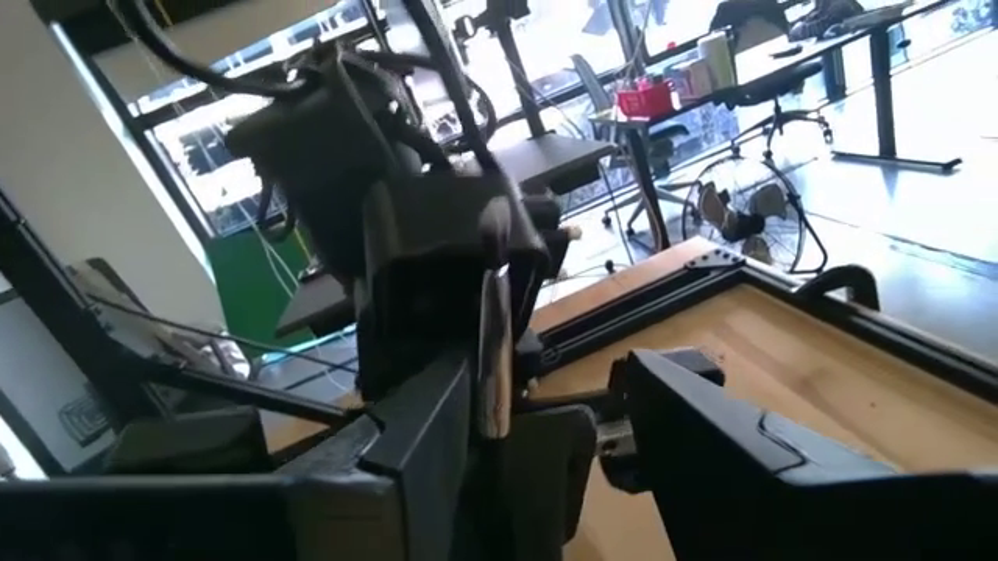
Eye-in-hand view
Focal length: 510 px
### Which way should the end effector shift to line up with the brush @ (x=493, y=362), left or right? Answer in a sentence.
To reach the brush @ (x=493, y=362), the hand has to go left.

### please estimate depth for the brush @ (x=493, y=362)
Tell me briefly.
The picture puts the brush @ (x=493, y=362) at a depth of 11.4cm.

